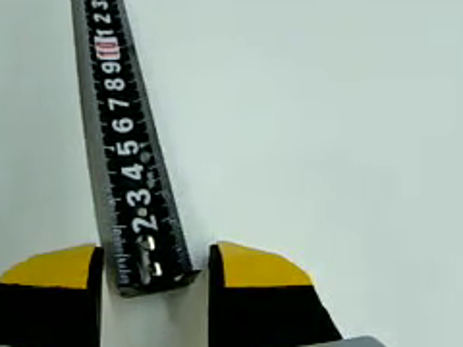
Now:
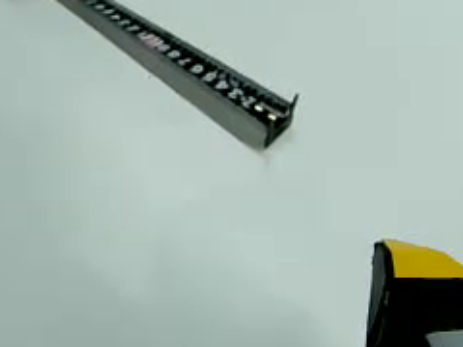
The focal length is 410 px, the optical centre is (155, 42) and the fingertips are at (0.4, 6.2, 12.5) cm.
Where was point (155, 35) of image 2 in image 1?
[117, 42]
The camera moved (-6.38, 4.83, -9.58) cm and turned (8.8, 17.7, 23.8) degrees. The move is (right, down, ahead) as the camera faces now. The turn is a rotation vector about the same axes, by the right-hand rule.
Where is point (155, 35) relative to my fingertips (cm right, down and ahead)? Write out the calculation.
Same point in image 1: (117, 42)
Lens distortion: small
Corrected for the turn = (117, 42) rotated by (-8.8, -17.7, -23.8) degrees = (1, 151)
Parallax in x = 1 - 155 = -154 px
Pixels from centre = 1 - 155 = -154 px
Depth = (focal length × move right - pixels from centre × move ahead) / parallax = (410 × (-6.38) - (-154) × (-9.58)) / (-154) = (-2615.8 - 1475.32) / (-154) = -4091.12 / (-154) = 26.6 cm
Right of the camera = (x - centre x) × depth / focal length = (155 - 155) × 26.6 / 410 = 0.0 cm
Down from the camera = (y - centre y) × depth / focal length = (35 - 42) × 26.6 / 410 = -0.5 cm
From the fingertips = (right, down, depth) - fingertips = (0.0, -0.5, 26.6) - (0.4, 6.2, 12.5) = (-0.4, -6.7, 14.1) cm
Between the fingers? no
